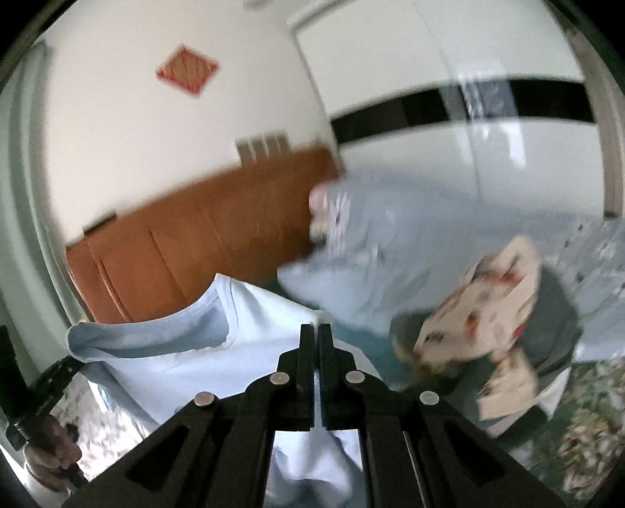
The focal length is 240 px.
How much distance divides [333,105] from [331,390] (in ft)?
6.414

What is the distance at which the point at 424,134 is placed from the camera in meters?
1.283

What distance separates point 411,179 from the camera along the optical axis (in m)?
1.492

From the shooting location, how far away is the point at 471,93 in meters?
0.926

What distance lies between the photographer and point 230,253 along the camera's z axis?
1127 mm

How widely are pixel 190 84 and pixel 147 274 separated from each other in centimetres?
106.2

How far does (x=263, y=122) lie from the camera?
130.1cm

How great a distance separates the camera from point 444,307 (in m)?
0.370

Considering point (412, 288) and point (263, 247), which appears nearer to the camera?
point (412, 288)

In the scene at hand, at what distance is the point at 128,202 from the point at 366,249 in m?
1.096

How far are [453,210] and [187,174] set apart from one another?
126.9 cm

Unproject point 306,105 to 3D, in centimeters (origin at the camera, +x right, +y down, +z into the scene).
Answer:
(-4.4, -119.5, 150.5)

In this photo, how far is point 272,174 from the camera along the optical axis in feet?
4.094

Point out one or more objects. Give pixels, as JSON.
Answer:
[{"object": "collar", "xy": [188, 328]}]

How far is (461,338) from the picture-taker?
0.313 meters

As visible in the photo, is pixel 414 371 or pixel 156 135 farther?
pixel 156 135

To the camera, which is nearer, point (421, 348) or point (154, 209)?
point (421, 348)

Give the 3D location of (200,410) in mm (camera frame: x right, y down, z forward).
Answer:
(-36, 47, 62)
